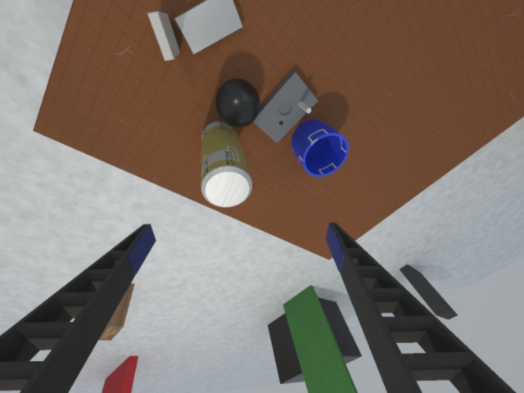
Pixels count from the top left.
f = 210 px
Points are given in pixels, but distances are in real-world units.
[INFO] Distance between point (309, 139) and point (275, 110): 6.4 cm
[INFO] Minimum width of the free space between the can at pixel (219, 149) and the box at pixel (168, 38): 8.7 cm
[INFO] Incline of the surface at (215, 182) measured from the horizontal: 0°
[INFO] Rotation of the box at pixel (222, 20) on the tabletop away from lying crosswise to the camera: 23°
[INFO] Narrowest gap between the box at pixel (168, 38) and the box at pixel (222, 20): 0.6 cm
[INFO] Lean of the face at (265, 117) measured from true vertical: 90°
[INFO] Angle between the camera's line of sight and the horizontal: 49°
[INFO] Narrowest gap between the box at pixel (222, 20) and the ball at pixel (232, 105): 3.8 cm
